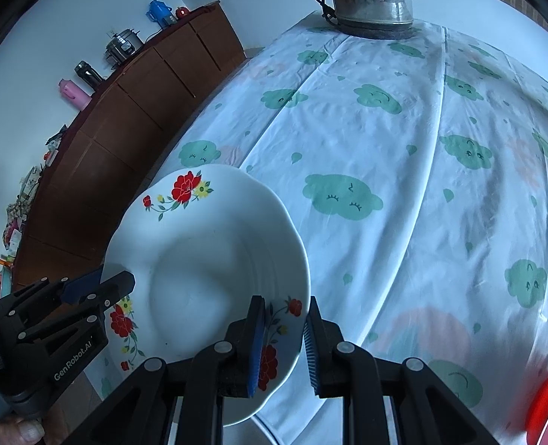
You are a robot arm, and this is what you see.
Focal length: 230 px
i need the depth for point (122, 252)
Answer in m.
Answer: 0.16 m
camera to point (199, 220) distance pls
Answer in m.
Answer: 0.16 m
Depth of point (231, 95) from the viewer (m)?
Answer: 0.31 m
depth from camera for point (394, 96)
Answer in m.
Answer: 0.22 m
Report the point-to-point distance between point (176, 218) and point (199, 220). Answer in m.
Answer: 0.02 m
what is distance of point (163, 219) to the camera
Answer in m.
Answer: 0.17 m
Point (176, 218) is how far from the camera (m)?
Answer: 0.16 m
What's the camera's distance to point (192, 190) (m)?
Answer: 0.16 m
